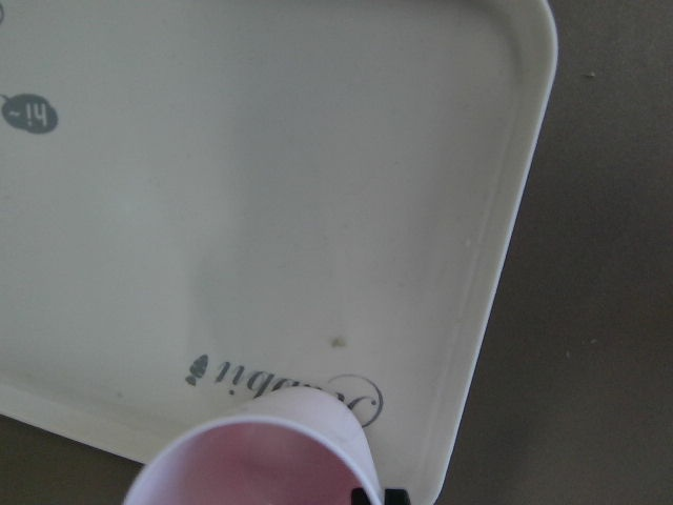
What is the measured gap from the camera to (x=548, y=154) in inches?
8.12

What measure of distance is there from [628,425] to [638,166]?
0.105 metres

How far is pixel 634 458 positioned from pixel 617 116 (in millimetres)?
139

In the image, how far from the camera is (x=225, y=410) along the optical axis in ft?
0.722

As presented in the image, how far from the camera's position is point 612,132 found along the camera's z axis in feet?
0.665

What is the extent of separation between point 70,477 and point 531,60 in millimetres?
283

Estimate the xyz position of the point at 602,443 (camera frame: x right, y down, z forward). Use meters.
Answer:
(0.107, 0.078, 0.196)

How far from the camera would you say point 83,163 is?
0.787ft

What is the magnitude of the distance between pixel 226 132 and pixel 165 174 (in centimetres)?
3.6

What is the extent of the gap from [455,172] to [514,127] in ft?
0.099

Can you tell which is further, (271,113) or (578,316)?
(271,113)

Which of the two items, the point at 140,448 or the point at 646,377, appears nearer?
the point at 646,377

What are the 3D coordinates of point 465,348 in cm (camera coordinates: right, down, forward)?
(5.4, 4.1, 20.4)

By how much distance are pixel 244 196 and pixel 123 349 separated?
9.3cm

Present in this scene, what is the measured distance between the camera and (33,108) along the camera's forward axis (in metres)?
0.246

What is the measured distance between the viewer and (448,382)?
0.204 meters

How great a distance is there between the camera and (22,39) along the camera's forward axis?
25.0cm

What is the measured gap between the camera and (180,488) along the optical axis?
183mm

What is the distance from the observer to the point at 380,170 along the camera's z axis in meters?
0.216

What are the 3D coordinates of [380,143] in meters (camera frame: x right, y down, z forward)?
(0.019, -0.048, 0.216)
